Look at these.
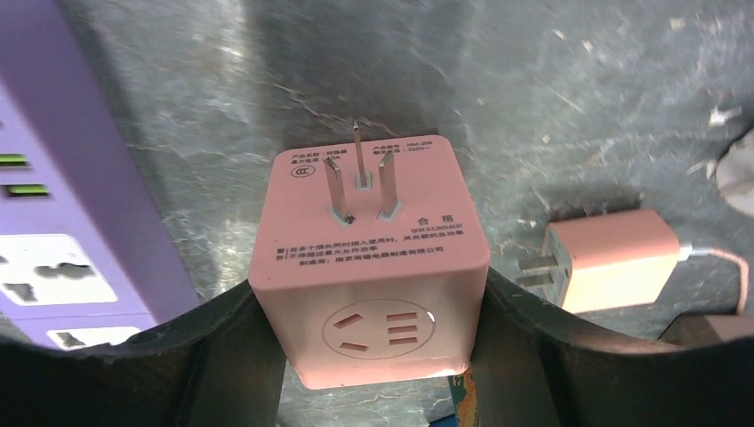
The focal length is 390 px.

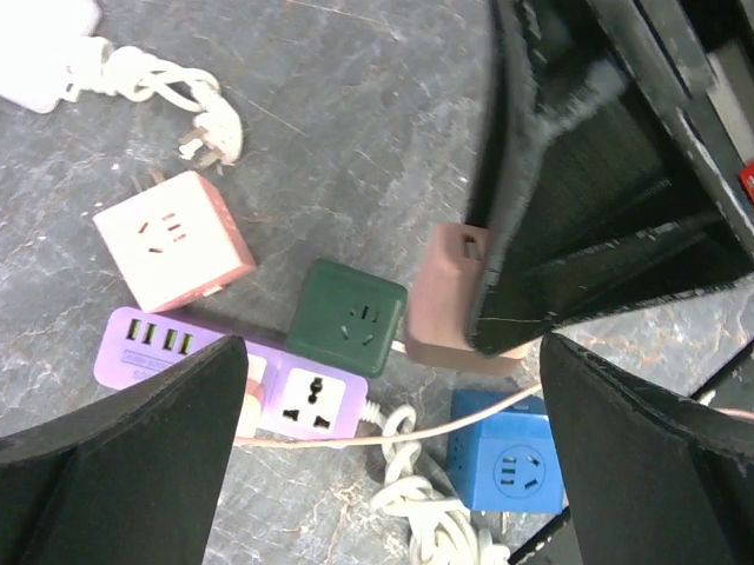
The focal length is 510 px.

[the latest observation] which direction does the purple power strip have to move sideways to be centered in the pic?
right
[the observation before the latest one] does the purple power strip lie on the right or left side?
left
